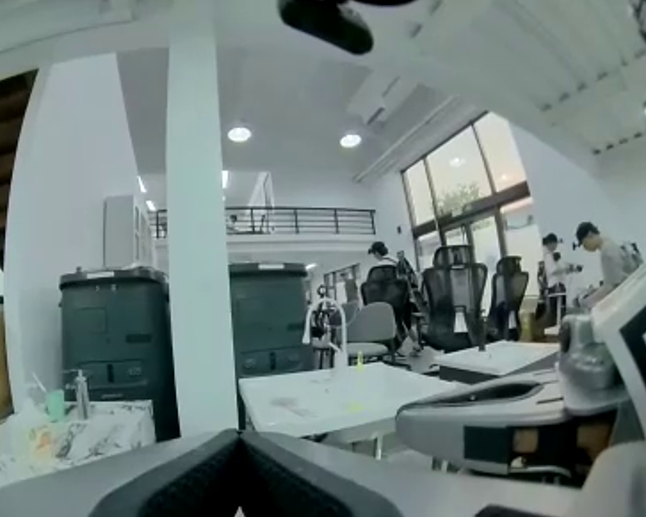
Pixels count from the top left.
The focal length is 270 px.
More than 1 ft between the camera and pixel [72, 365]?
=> yep
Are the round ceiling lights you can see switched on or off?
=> The round ceiling lights are switched on.
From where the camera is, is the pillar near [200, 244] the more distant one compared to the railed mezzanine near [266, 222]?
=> nope
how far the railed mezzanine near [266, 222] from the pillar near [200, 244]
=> I get 19.8 ft.
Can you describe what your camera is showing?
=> A bright, high-ceilinged white workspace with a railed upper level, tall windows, dark bins, white tables, office chairs, grey equipment in the foreground and a few people in caps in the background.
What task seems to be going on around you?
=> No clear task; people are around a workspace.
